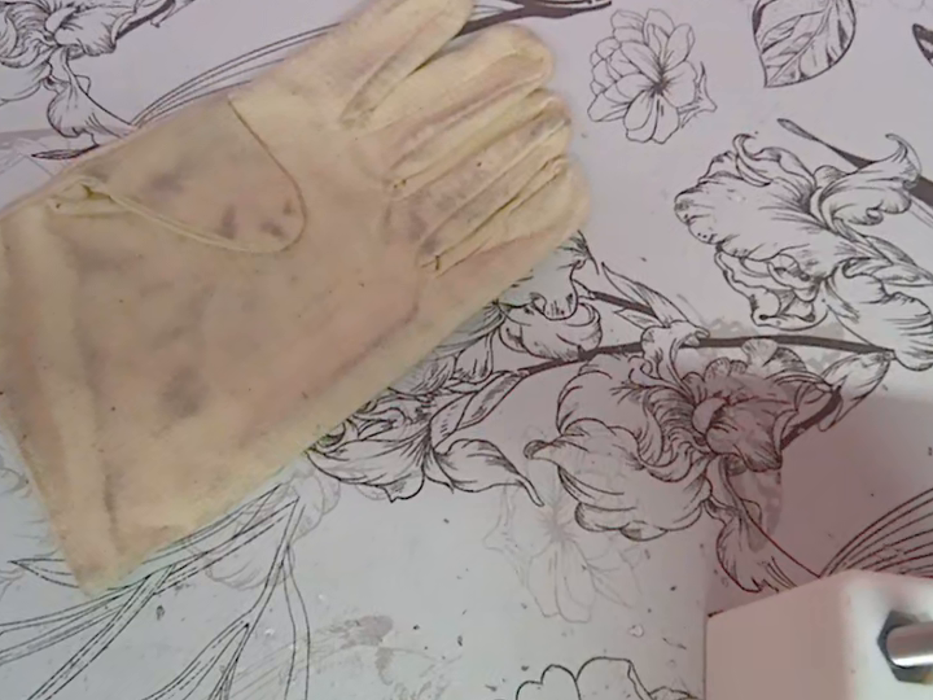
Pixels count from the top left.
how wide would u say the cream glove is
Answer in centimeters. roughly 13.0 cm
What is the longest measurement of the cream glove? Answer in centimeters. roughly 23.2 cm
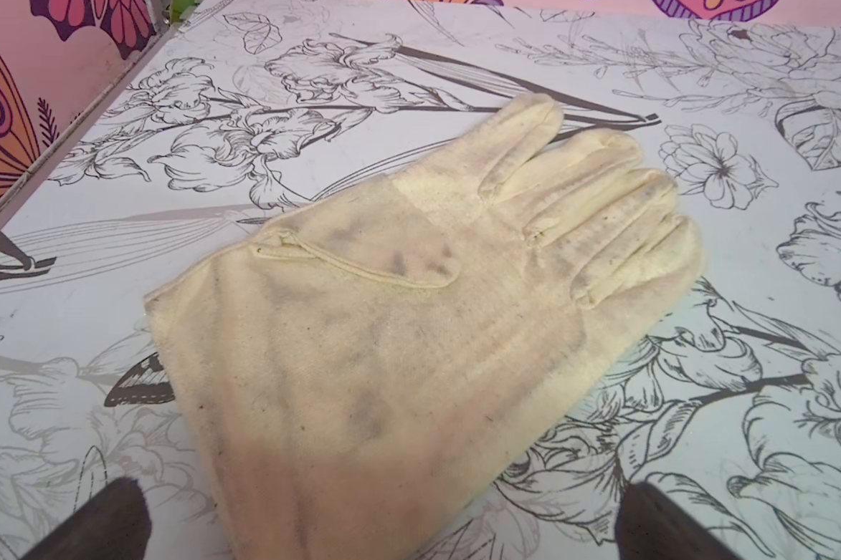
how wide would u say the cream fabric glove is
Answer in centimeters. roughly 13.2 cm
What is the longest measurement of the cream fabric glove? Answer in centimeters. roughly 21.9 cm
